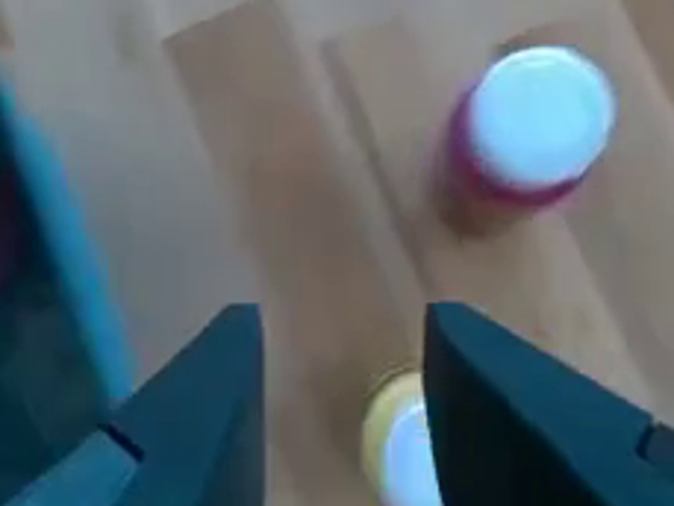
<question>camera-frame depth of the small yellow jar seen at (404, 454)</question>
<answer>About 19.1 centimeters.</answer>
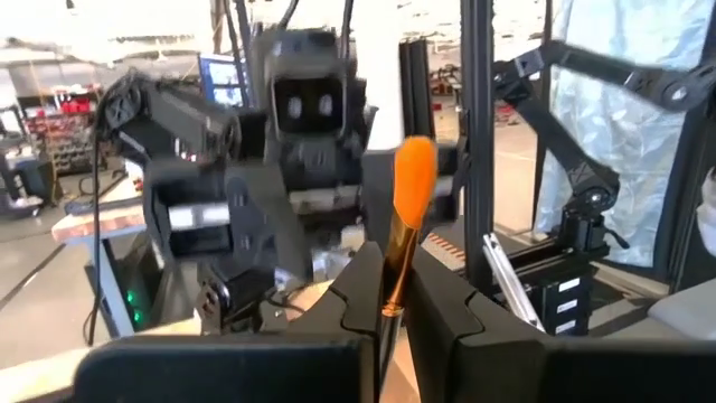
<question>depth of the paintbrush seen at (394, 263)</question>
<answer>About 8.9 centimeters.</answer>
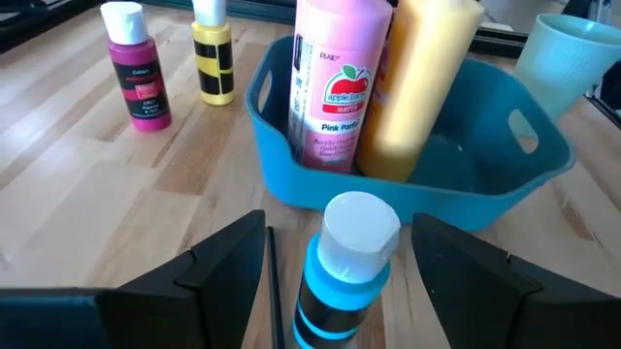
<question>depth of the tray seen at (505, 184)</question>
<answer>About 23.6 centimeters.</answer>
